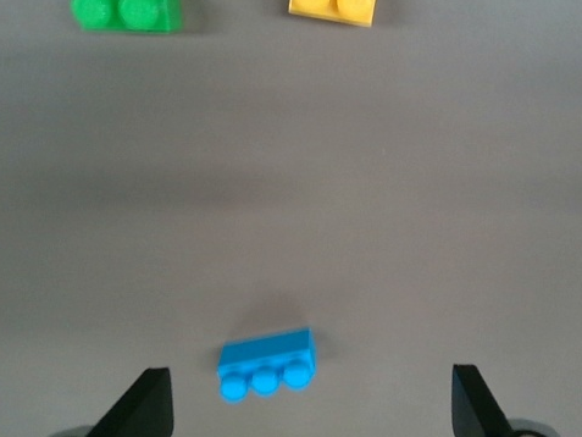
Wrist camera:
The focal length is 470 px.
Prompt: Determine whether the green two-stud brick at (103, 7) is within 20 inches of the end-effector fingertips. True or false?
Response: true

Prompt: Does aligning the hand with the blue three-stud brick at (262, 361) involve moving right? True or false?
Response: false

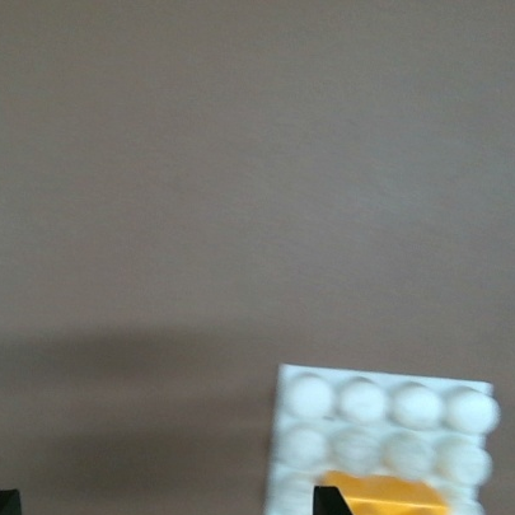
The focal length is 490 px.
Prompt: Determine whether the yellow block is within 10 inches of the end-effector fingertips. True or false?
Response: true

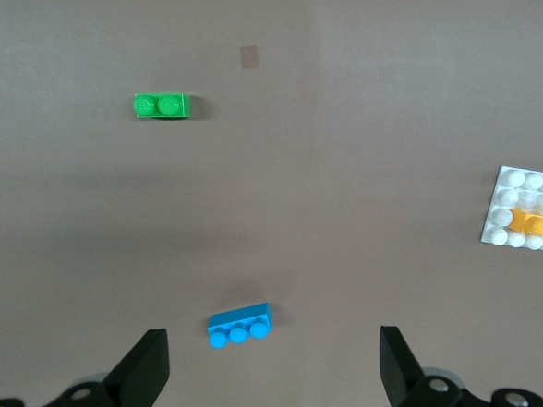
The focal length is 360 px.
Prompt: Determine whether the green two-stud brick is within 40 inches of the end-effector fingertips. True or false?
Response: true

